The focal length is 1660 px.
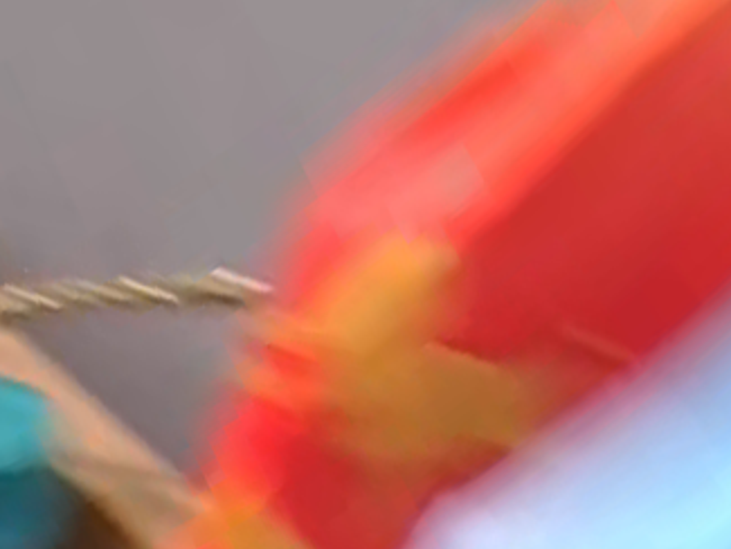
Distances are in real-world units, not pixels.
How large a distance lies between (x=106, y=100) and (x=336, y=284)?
41.0 centimetres

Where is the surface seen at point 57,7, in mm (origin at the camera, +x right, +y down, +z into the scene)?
(-105, -91, 569)

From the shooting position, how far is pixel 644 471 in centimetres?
25.3

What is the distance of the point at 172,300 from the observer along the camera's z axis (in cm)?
47.0

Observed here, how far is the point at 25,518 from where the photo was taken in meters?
0.46

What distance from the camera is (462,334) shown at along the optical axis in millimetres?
268

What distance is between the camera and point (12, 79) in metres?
0.61

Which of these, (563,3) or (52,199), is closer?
(563,3)

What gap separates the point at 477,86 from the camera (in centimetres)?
25.9

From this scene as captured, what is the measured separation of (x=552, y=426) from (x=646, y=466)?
0.02 metres

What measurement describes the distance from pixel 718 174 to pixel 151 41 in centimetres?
41.9

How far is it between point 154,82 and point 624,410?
1.435 ft

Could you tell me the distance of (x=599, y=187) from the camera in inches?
9.69

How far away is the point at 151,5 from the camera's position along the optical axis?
2.012ft

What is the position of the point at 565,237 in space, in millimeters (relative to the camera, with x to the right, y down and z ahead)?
(30, -5, 254)

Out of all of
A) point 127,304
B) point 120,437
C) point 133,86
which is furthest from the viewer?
point 133,86

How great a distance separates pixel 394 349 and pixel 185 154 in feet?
1.57

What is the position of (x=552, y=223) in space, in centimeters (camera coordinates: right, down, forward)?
(2.7, -0.7, 25.1)

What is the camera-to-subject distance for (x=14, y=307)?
0.46 metres

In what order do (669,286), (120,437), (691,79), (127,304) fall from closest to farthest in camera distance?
(691,79) < (669,286) < (127,304) < (120,437)

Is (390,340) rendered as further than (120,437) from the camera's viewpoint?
No

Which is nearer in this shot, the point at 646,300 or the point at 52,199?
the point at 646,300

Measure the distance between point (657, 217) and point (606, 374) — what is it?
0.03 m
